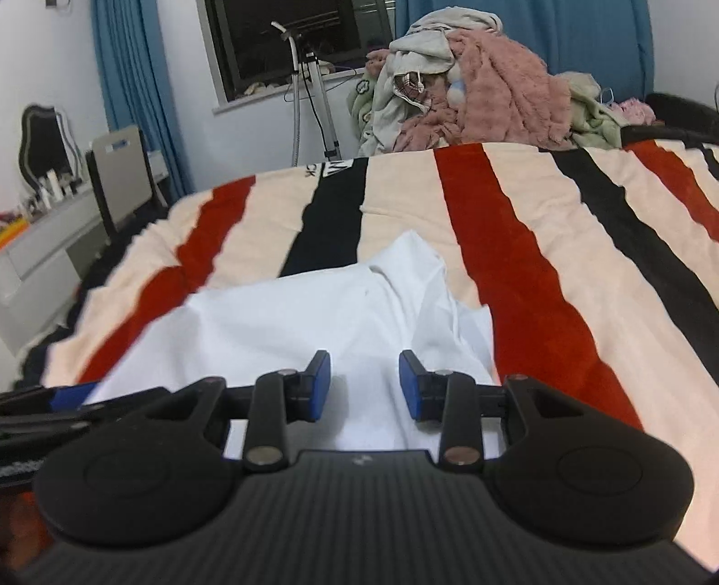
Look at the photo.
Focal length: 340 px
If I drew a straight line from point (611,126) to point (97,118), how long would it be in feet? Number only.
8.3
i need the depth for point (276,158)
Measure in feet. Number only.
5.5
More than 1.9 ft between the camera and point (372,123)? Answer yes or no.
yes
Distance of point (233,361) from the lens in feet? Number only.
0.6
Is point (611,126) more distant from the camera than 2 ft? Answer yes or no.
yes
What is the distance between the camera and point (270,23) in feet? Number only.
4.4
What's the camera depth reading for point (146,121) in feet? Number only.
4.7
